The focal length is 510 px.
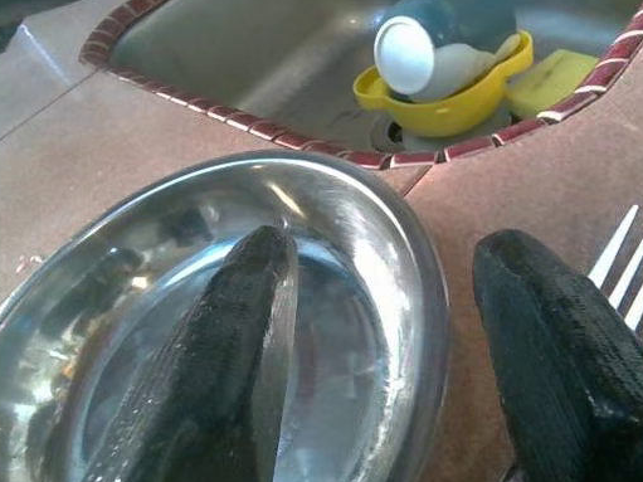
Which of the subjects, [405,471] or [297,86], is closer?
[405,471]

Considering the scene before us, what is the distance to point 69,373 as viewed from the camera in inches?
6.91

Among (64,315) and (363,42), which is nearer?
(64,315)

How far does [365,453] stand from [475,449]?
26 millimetres

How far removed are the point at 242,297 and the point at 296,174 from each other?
9.3 cm

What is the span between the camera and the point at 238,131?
25.0 centimetres

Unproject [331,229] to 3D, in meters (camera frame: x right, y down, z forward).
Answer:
(0.003, -0.004, 0.159)

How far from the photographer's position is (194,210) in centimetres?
18.6

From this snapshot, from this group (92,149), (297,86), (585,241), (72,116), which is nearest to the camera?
(585,241)

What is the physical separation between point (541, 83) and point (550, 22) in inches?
4.09

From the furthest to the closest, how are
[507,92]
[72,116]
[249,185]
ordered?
[507,92] → [72,116] → [249,185]

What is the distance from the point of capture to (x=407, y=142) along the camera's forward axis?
0.44 m

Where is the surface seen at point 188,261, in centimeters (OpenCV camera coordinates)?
(-4.8, 0.7, 18.8)

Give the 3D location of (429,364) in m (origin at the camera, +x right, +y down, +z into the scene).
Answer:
(0.023, 0.026, 0.105)

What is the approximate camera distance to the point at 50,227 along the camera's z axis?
0.849 ft

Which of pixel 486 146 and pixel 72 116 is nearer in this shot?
pixel 486 146

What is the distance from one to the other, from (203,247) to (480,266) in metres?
0.11

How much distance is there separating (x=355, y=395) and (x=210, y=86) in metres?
0.43

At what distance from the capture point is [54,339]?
0.18m

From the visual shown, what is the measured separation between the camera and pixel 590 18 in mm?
410

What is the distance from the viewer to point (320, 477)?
12.9 cm

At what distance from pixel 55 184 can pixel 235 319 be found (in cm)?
25.8

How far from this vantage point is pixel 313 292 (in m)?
0.16
